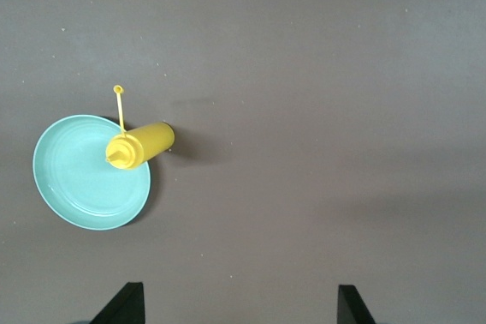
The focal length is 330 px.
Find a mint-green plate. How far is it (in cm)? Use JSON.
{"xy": [97, 195], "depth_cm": 57.0}
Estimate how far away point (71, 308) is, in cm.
63.7
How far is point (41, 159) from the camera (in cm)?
54.7
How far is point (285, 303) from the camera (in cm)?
61.2
